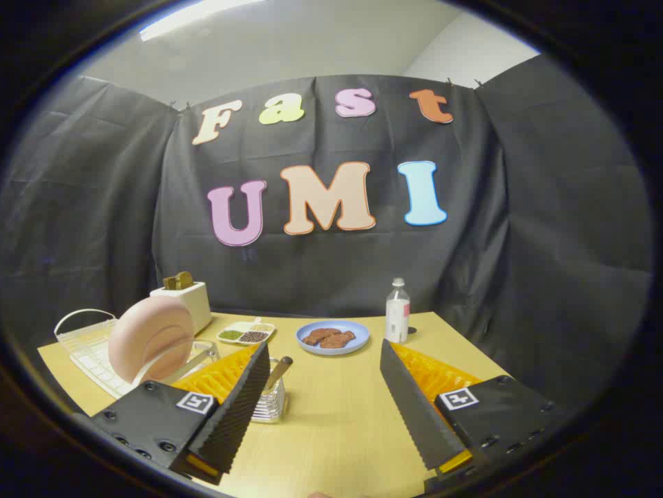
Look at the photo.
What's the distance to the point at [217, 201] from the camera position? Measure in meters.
0.929 meters.
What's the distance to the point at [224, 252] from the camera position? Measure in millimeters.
922 millimeters.
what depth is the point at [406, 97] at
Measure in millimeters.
807 millimeters.
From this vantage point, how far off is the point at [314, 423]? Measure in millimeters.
243 millimeters.
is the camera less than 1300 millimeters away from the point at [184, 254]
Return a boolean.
True
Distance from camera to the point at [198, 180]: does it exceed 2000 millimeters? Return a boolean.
False
